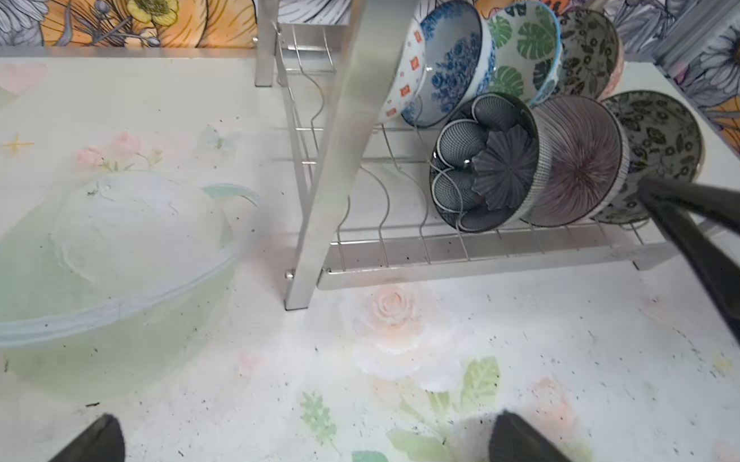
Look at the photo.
Query: Find out if point (132, 345) is farther than 20cm from the camera
Reply YES or NO.
Result: YES
Query: how far apart point (607, 334) and point (286, 197)
Result: 33cm
Query: Estimate how far from the lens point (286, 197) is.
Result: 38cm
Query: How far off is point (733, 87) from whoever took this picture?
Result: 70cm
Query: Give the depth of point (115, 379) relative to the camera.
Result: 26cm
